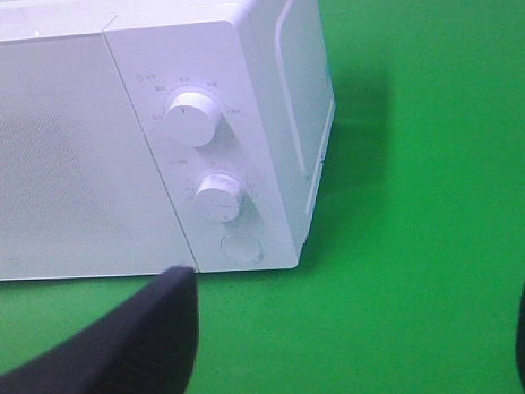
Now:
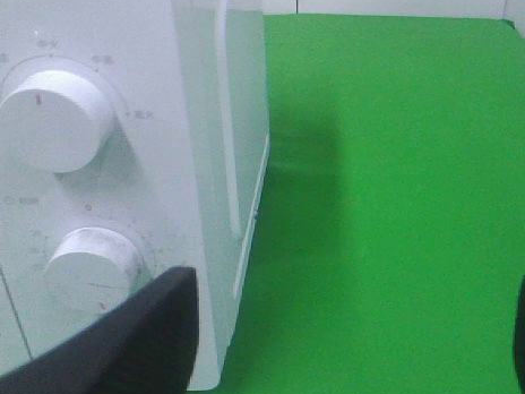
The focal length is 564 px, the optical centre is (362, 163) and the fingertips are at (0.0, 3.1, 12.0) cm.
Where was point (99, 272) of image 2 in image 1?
[222, 199]
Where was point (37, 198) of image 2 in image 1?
[186, 160]
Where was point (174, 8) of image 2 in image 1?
[245, 53]
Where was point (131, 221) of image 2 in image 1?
[236, 169]
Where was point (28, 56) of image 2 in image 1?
[175, 86]
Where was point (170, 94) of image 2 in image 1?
[247, 100]
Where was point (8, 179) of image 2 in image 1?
[171, 151]
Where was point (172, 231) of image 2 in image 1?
[259, 174]
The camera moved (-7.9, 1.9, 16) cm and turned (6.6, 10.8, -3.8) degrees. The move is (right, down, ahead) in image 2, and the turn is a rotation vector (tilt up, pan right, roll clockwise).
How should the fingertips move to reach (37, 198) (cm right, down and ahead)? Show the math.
In image 1: (186, 160)
Lens distortion: small, but there's too little parallax to triangulate reliably
Depth by eye ≈ 24.6 cm
Right of the camera ≈ -14.0 cm
Down from the camera ≈ 1.5 cm
Offset = (right, down, depth) − fingertips = (-14.0, 1.5, 24.6) − (0.0, 3.1, 12.0) = (-14.0, -1.6, 12.6) cm
Between the fingers? no
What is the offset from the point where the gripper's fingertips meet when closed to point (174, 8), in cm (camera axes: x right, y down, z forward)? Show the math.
In image 1: (245, 53)
Lens distortion: small
Without the rotation = (245, 53) rotated by (-6.6, -10.8, 3.8) degrees = (137, 104)
Shift in y = 104 − 8 = 96 px
Pixels from centre = 104 − 163 = -59 px
Depth = (focal length × move down − pixels from centre × move ahead) / shift = (564 × 1.9 − (-59) × 16) / 96 = (1071.6 − (-944)) / 96 = 2015.6 / 96 = 21.0 cm
Right of the camera = (x − centre x) × depth / focal length = (174 − 362) × 21.0 / 564 = -7.0 cm
Down from the camera = (y − centre y) × depth / focal length = (8 − 163) × 21.0 / 564 = -5.8 cm
Offset = (right, down, depth) − fingertips = (-7.0, -5.8, 21.0) − (0.0, 3.1, 12.0) = (-7.0, -8.9, 9.0) cm
Between the fingers? no
